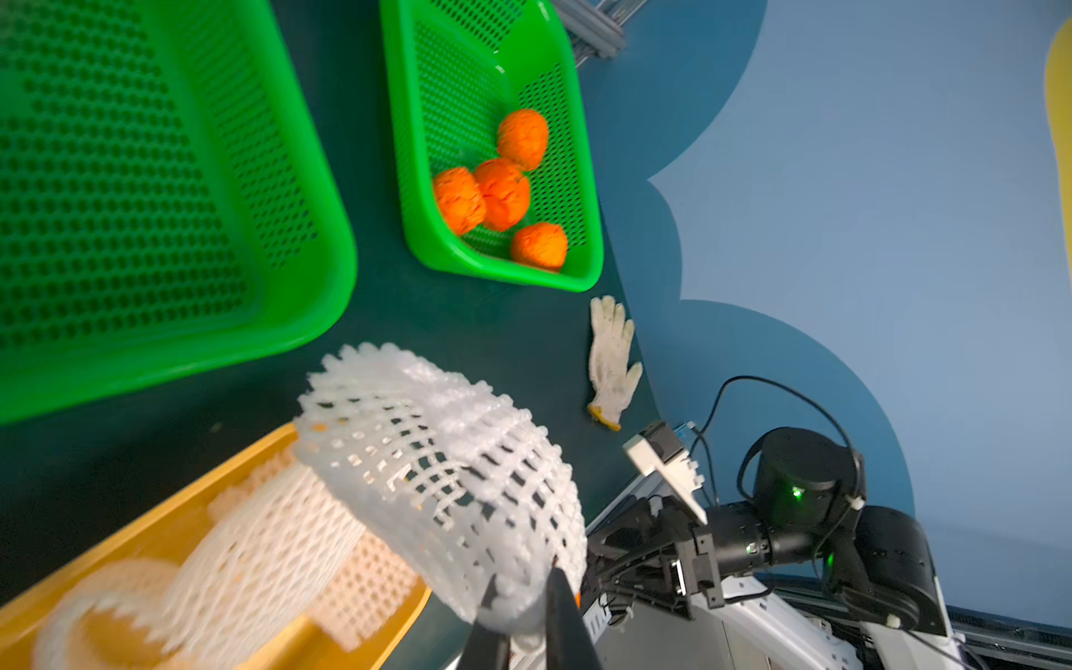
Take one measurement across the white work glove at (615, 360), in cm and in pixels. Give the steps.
Actual size ≈ 20.1 cm
Edge pixels: (614, 430), (617, 304)
Size in the image = √((617 − 614)² + (430 − 304)²) = 126 px
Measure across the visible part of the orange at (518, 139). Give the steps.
Actual size ≈ 6.3 cm
Edge pixels: (498, 139), (548, 140)
Size in the image = √((548 − 498)² + (140 − 139)²) = 50 px
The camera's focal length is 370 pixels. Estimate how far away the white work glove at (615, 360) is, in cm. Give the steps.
Distance = focal length × actual size / size in the image = 370 × 20.1 / 126 = 59.0 cm
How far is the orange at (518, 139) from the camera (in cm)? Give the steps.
Distance = focal length × actual size / size in the image = 370 × 6.3 / 50 = 46.6 cm
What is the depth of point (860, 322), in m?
0.535
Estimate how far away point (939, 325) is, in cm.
48.4
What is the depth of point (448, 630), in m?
0.365
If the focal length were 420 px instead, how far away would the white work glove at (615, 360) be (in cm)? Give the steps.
Distance = focal length × actual size / size in the image = 420 × 20.1 / 126 = 67.0 cm
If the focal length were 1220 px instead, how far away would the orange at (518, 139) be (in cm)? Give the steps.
Distance = focal length × actual size / size in the image = 1220 × 6.3 / 50 = 153.7 cm
